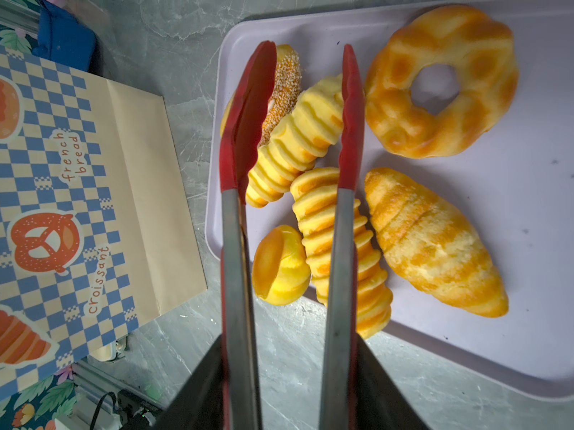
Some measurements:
Q: nearer the camera? the tray at (x=541, y=223) or the point at (x=449, y=352)
Answer in a sentence.
A: Looking at the tray at (x=541, y=223) and the point at (x=449, y=352), the camera sits closer to the tray at (x=541, y=223).
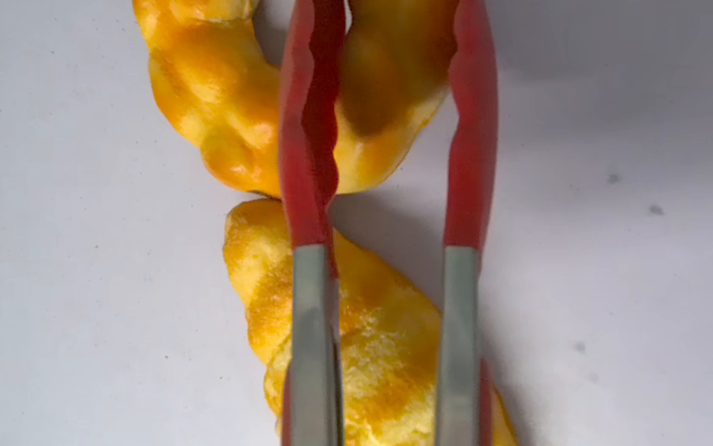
Q: nearer the camera? the point at (x=72, y=51) or the point at (x=265, y=330)
Answer in a sentence.
A: Looking at the point at (x=72, y=51) and the point at (x=265, y=330), the camera sits closer to the point at (x=265, y=330).
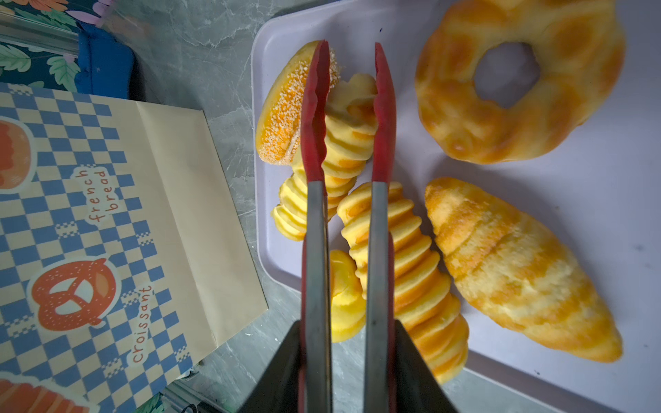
Q: nearer the camera? the twisted roll at (x=345, y=136) or the small yellow bun at (x=345, y=304)
Answer in a sentence.
A: Looking at the twisted roll at (x=345, y=136) and the small yellow bun at (x=345, y=304), the camera sits closer to the twisted roll.
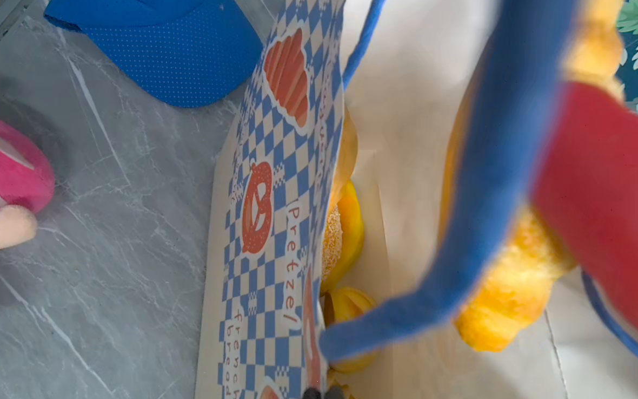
Q: nearer the camera? the point at (x=264, y=171) or the point at (x=56, y=278)
Answer in a sentence.
A: Looking at the point at (x=264, y=171) and the point at (x=56, y=278), the camera sits closer to the point at (x=264, y=171).
